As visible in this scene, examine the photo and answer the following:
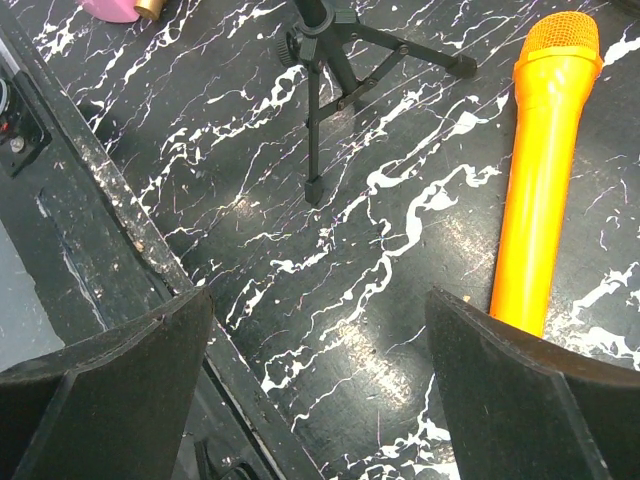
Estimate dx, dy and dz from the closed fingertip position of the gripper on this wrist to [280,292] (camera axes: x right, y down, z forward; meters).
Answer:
(-0.031, 0.020, 0.171)

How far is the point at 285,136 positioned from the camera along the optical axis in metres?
0.341

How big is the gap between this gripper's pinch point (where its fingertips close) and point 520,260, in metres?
0.151

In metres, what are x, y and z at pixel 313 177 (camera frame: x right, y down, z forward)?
(-0.005, -0.051, 0.304)

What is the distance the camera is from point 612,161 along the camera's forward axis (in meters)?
0.255

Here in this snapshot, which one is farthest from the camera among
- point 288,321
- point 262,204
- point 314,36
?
point 262,204

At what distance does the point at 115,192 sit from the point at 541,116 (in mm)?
386

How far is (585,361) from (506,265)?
176 millimetres

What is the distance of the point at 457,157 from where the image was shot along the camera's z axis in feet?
0.949

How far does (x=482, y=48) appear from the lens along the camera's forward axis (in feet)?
0.970

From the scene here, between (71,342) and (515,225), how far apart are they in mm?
410

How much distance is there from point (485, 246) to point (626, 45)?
16.5cm

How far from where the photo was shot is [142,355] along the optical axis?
9.2 centimetres

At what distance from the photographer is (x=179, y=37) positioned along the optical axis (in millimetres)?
403

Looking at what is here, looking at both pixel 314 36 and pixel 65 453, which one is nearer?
pixel 65 453

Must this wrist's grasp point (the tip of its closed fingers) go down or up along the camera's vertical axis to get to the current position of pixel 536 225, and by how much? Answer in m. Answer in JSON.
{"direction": "up", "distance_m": 0.031}

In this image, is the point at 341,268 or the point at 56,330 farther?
the point at 56,330

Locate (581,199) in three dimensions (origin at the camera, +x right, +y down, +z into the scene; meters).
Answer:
(0.174, -0.030, 0.258)

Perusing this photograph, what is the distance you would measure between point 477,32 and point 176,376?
0.319m

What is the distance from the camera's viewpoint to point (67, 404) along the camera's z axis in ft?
0.212

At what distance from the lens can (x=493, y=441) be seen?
90 mm

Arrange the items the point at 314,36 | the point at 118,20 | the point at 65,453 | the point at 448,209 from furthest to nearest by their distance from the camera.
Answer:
the point at 118,20
the point at 448,209
the point at 314,36
the point at 65,453

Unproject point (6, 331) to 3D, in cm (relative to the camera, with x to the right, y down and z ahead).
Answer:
(-33.9, 9.4, 41.8)

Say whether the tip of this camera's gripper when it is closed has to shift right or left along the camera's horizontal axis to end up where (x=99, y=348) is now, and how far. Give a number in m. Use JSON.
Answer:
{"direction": "left", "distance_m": 0.047}

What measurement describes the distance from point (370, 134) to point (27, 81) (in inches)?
17.84

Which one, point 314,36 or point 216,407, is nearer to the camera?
point 314,36

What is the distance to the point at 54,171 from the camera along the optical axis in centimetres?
43.9
